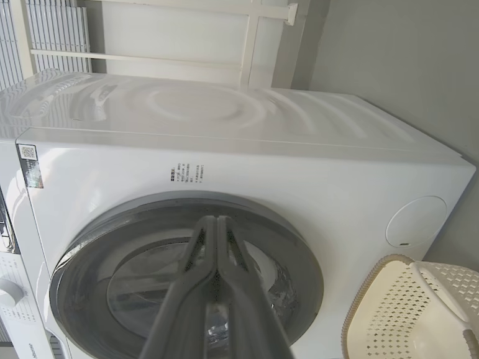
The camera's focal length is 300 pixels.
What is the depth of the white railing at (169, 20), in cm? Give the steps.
Actual size ≈ 91.8 cm
Edges: (12, 20), (294, 20)
Size in the image = 294 − 12 = 282 px
Distance from the camera = focal length × actual size / size in the image = 300 × 91.8 / 282 = 97.7 cm
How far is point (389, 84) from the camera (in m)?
0.660
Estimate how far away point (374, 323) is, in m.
0.550
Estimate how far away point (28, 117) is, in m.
0.443
